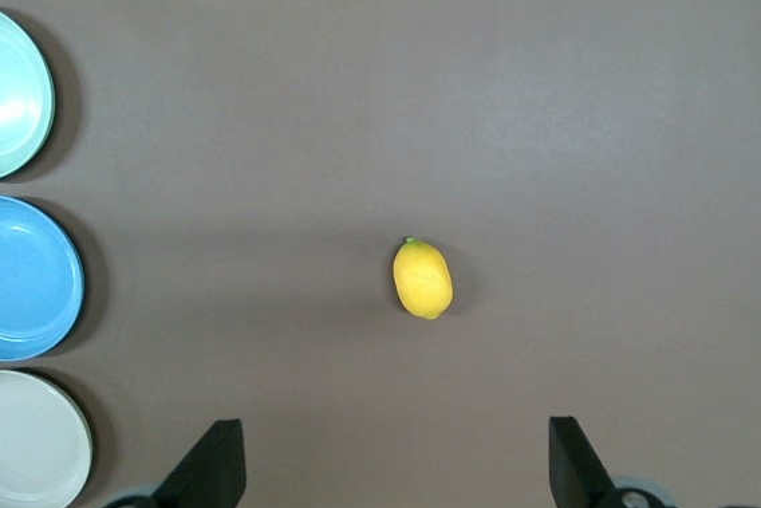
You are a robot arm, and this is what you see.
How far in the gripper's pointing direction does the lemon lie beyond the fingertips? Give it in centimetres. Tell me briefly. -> 38.6 centimetres in the pointing direction.
